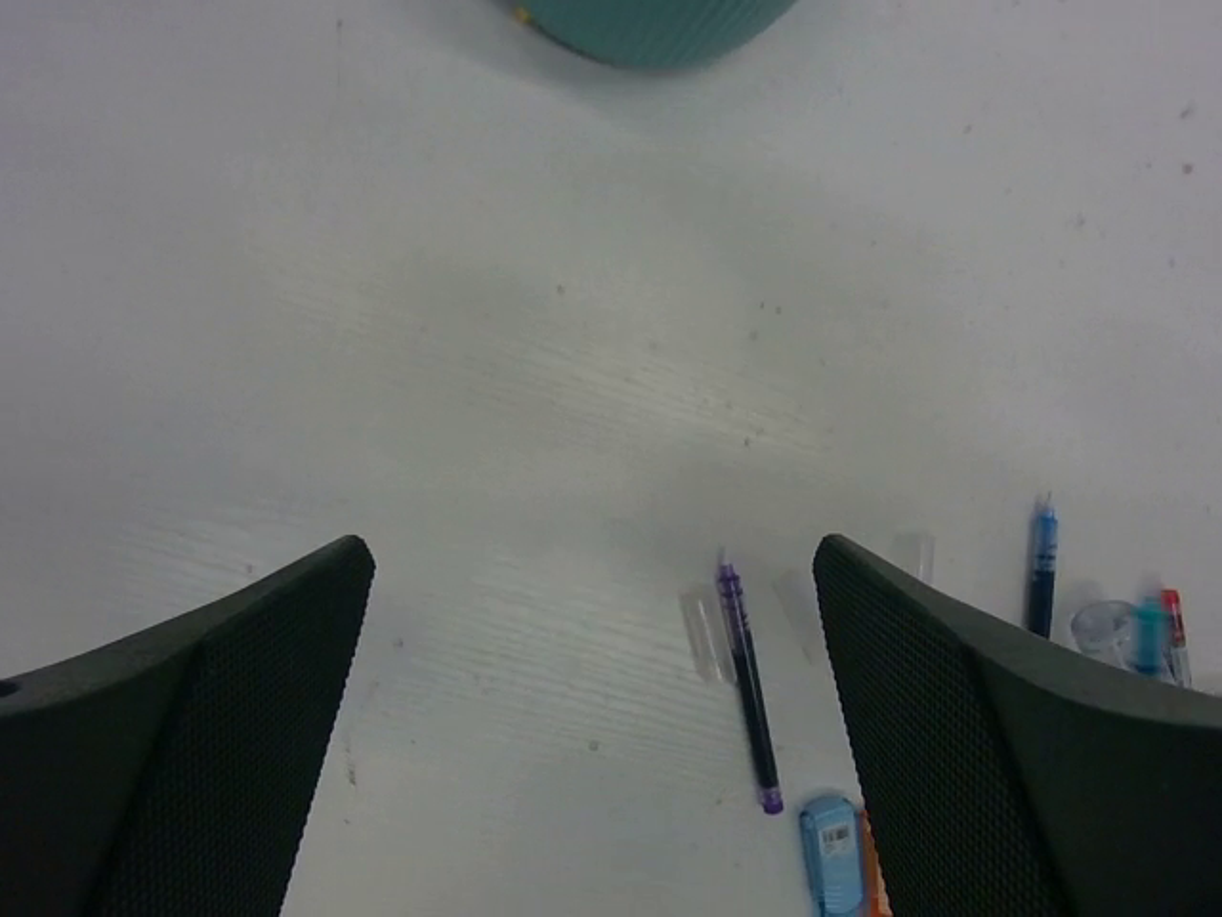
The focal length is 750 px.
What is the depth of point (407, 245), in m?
0.283
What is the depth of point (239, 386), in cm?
27.2
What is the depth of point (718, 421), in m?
0.318
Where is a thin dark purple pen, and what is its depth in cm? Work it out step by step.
Pixel: (728, 581)
Opposite edges: (723, 551), (774, 813)
Apparent size = sqrt((774 - 723)^2 + (813 - 551)^2) = 267 px
Real size ≈ 12.0 cm
Depth = focal length * real size / apparent size = 750 * 12.0 / 267 = 33.7 cm
